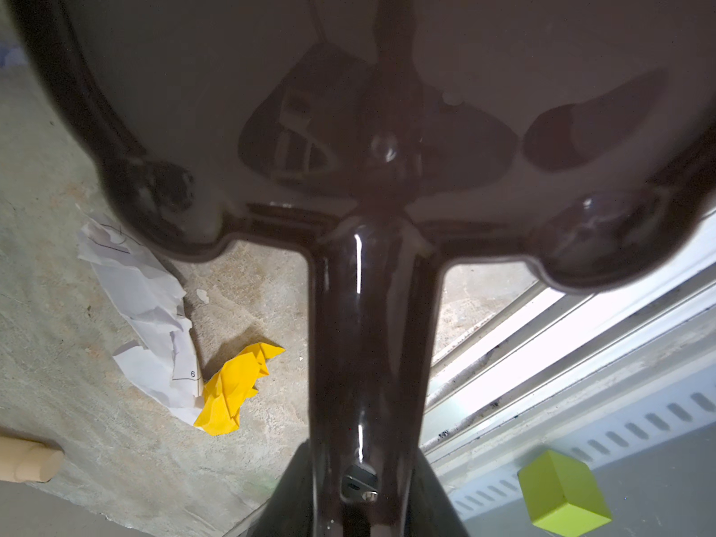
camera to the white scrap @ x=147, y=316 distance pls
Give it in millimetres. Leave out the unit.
157
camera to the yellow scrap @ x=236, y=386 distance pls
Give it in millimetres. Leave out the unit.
169
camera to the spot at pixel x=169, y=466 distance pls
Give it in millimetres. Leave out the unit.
274
